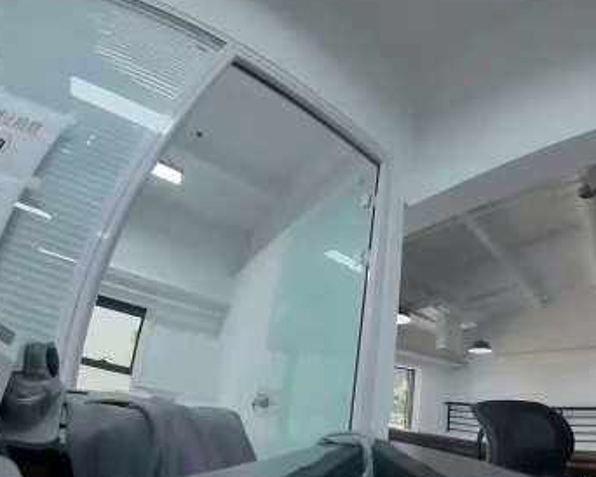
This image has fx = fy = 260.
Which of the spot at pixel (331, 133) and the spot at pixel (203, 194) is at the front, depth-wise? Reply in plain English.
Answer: Comparing how far the spot at pixel (331, 133) and the spot at pixel (203, 194) are from the camera, the nearer is the spot at pixel (331, 133).
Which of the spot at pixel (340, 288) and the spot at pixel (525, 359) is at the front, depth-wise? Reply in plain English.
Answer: Comparing how far the spot at pixel (340, 288) and the spot at pixel (525, 359) are from the camera, the nearer is the spot at pixel (340, 288).
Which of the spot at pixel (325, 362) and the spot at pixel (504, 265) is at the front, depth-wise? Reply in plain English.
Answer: Comparing how far the spot at pixel (325, 362) and the spot at pixel (504, 265) are from the camera, the nearer is the spot at pixel (325, 362).
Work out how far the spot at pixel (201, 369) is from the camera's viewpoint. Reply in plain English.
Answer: Along the camera's viewing axis, the spot at pixel (201, 369) is 3.40m out.
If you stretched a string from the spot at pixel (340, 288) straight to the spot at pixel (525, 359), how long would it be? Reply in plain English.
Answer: distance from the spot at pixel (340, 288) to the spot at pixel (525, 359) is roughly 6.12m
